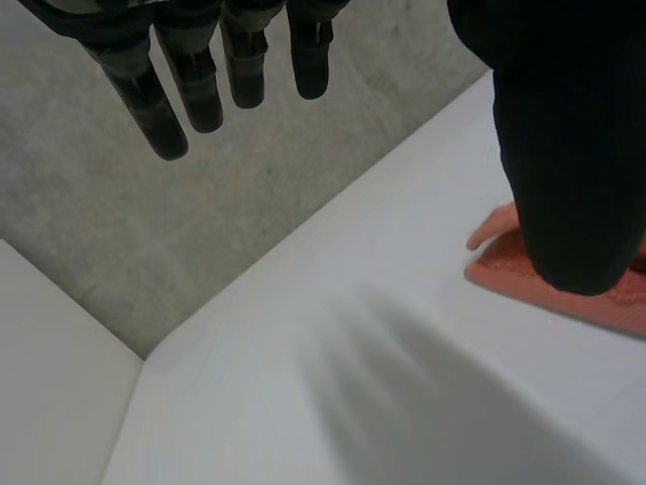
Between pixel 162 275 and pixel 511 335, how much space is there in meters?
0.555

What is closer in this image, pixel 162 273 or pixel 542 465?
pixel 542 465

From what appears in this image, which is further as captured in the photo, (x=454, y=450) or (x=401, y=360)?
(x=401, y=360)

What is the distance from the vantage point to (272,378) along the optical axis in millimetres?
351

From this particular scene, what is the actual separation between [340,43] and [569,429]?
2.005 ft

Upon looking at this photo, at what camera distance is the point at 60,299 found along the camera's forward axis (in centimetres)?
57.6

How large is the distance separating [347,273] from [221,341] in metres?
0.190

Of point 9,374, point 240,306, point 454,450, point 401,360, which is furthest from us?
point 240,306

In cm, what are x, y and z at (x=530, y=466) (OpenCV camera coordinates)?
(8.7, 9.3, 16.6)

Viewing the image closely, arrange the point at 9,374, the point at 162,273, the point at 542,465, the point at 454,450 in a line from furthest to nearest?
the point at 162,273 → the point at 9,374 → the point at 454,450 → the point at 542,465

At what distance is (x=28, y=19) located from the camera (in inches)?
20.46

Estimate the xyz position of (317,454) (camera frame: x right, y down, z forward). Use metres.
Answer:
(-0.004, 0.131, 0.247)

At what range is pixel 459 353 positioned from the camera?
0.240m

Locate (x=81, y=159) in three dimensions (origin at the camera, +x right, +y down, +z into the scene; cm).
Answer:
(-35.3, -12.6, 57.2)

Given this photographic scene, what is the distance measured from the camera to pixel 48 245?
589 millimetres

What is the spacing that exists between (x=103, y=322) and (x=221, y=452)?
1.388 ft

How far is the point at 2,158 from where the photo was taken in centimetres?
54.8

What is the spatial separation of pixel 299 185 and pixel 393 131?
0.613 ft

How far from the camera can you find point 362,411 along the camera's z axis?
0.831 ft

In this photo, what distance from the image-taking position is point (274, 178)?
64.9 centimetres

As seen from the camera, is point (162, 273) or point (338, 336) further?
point (162, 273)

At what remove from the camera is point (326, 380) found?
0.302m

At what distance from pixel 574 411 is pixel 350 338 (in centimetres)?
17.7
